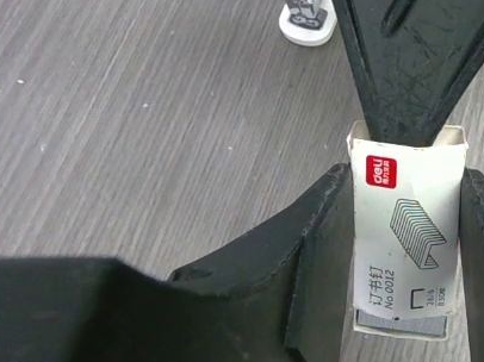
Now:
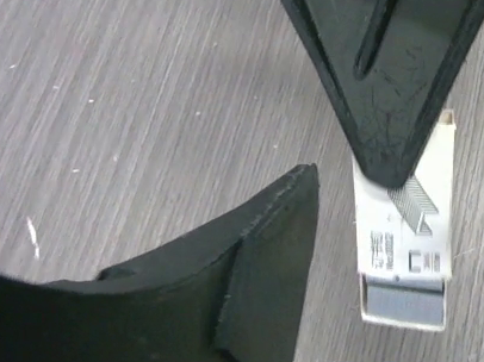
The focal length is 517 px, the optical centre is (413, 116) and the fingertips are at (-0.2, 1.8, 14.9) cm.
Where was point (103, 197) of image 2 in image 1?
[22, 190]
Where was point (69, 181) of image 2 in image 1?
out of view
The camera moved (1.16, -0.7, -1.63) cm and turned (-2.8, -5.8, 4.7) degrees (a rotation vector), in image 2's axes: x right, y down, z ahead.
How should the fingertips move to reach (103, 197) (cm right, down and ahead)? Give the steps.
Match in image 1: (22, 190)
Lens distortion: small
Without the rotation = (22, 190) rotated by (2.8, 5.8, -4.7) degrees = (107, 188)
Shift in y = 188 − 197 = -9 px, too small to triangulate
Depth by eye ≈ 29.0 cm
Right of the camera ≈ -17.6 cm
Down from the camera ≈ 4.6 cm
From the fingertips = (right, down, depth) − fingertips = (-17.6, 4.6, 29.0) − (-0.2, 1.8, 14.9) = (-17.4, 2.8, 14.1) cm
Would closing now pinch that exact spot? no
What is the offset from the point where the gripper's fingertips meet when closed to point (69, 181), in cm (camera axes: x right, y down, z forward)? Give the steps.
Match in image 1: out of view, so can't triangulate
Depth by eye ≈ 29.5 cm
Right of the camera ≈ -19.9 cm
Down from the camera ≈ 3.8 cm
From the fingertips = (right, down, depth) − fingertips = (-19.9, 3.8, 29.5) − (-0.2, 1.8, 14.9) = (-19.7, 2.0, 14.6) cm
Would closing now pinch that exact spot? no
